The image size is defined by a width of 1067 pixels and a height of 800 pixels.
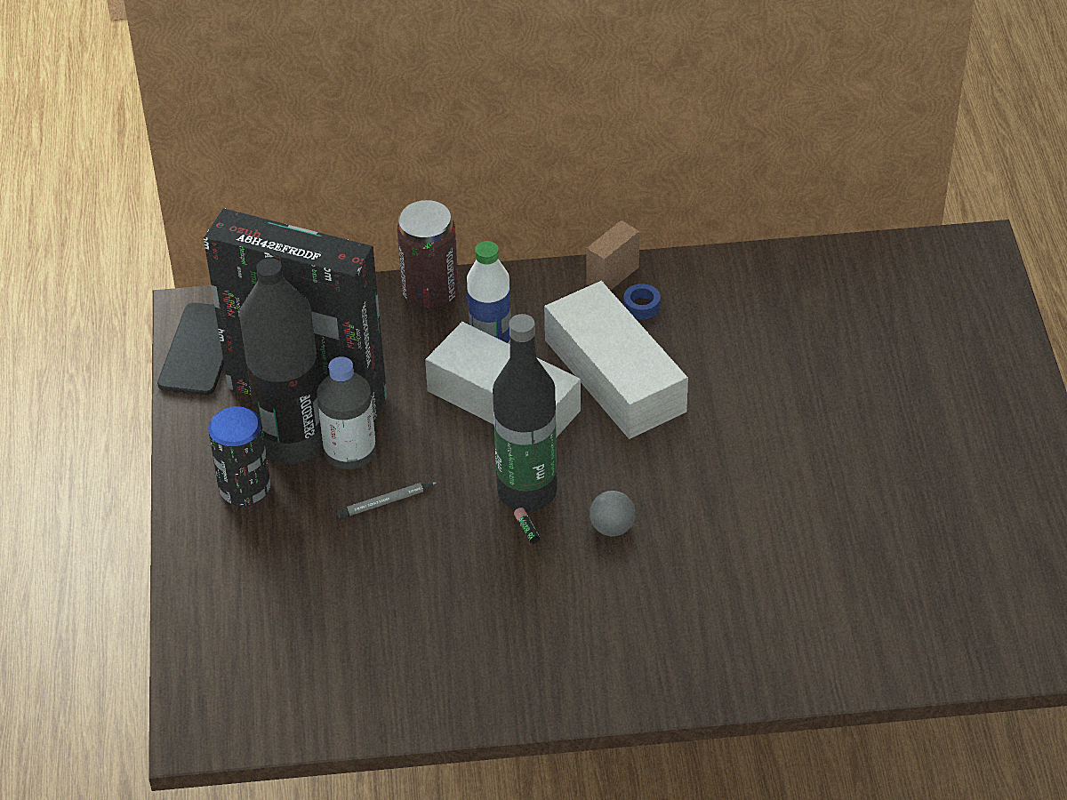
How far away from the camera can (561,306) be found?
323.6 centimetres

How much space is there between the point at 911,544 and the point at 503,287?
619mm

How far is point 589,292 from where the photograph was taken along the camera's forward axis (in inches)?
128.06

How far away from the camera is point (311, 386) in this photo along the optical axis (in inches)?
120.82

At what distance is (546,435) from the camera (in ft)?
9.83

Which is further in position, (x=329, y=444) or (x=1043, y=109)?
(x=1043, y=109)

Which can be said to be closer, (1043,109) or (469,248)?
(469,248)

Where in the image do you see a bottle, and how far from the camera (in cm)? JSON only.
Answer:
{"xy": [282, 365], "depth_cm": 301.3}

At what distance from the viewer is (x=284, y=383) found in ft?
9.96

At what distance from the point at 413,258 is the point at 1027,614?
928 mm

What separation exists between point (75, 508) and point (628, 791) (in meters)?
1.05

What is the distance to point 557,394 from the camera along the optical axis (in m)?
3.14

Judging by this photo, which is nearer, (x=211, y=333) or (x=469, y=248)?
(x=211, y=333)

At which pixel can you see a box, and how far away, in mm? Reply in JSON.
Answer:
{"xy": [615, 359], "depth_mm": 3169}

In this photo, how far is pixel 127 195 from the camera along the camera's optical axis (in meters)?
4.52

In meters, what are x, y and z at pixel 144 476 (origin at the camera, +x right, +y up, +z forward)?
(-0.643, -0.127, 4.061)

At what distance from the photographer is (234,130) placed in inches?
141.96

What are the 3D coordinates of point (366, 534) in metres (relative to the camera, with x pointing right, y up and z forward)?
(-0.208, -0.168, 3.067)

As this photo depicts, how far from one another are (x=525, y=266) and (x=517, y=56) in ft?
1.17
